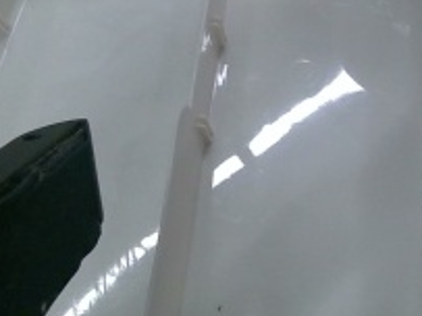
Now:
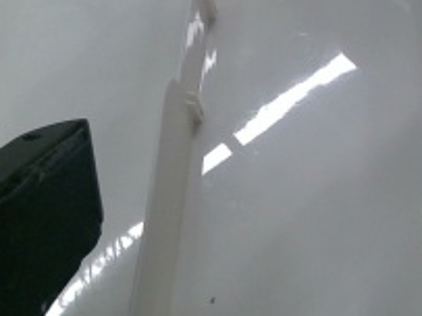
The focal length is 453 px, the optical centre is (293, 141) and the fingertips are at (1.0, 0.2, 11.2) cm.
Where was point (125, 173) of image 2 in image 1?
[140, 189]
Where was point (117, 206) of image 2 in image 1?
[132, 221]
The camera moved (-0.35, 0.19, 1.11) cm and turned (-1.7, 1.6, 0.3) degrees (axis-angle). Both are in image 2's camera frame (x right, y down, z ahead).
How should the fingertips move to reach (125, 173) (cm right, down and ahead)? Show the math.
Match in image 1: (140, 189)
Lens distortion: small
Without the rotation = (140, 189) rotated by (1.7, -1.6, -0.3) degrees = (126, 177)
Shift in y = 177 - 173 = 4 px, too small to triangulate
Estimated depth ≈ 13.7 cm
Right of the camera = (x - centre x) * depth / focal length = (125 - 293) * 13.7 / 453 = -5.1 cm
Down from the camera = (y - centre y) * depth / focal length = (173 - 141) * 13.7 / 453 = 1.0 cm
From the fingertips = (right, down, depth) - fingertips = (-5.1, 1.0, 13.7) - (1.0, 0.2, 11.2) = (-6.1, 0.8, 2.5) cm
Between the fingers? no
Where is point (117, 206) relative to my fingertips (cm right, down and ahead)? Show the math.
Match in image 1: (132, 221)
Lens distortion: small
Without the rotation = (132, 221) rotated by (1.7, -1.6, -0.3) degrees = (119, 209)
Shift in y = 209 - 206 = 3 px, too small to triangulate
Estimated depth ≈ 13.4 cm
Right of the camera = (x - centre x) * depth / focal length = (117 - 293) * 13.4 / 453 = -5.2 cm
Down from the camera = (y - centre y) * depth / focal length = (206 - 141) * 13.4 / 453 = 1.9 cm
From the fingertips = (right, down, depth) - fingertips = (-5.2, 1.9, 13.4) - (1.0, 0.2, 11.2) = (-6.2, 1.7, 2.2) cm
Between the fingers? no
